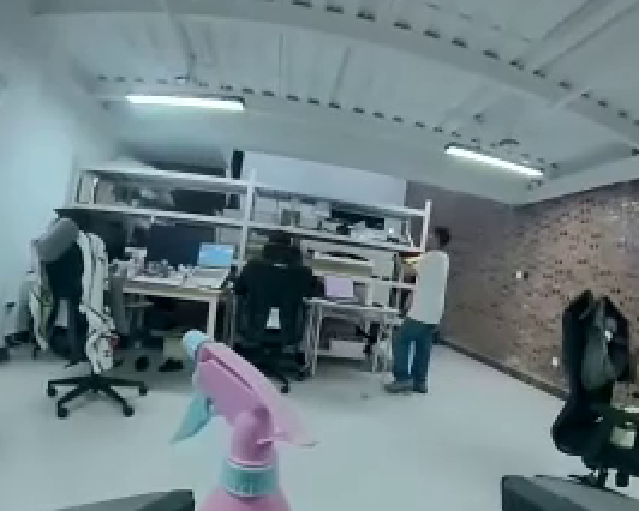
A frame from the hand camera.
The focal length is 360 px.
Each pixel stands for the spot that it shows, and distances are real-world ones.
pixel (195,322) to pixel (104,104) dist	9 ft.
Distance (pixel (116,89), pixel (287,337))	11 ft.
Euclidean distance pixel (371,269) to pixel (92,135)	11 ft.
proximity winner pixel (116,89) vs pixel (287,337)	Pixel (287,337).
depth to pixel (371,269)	12 ft.
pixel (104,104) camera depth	13 ft.
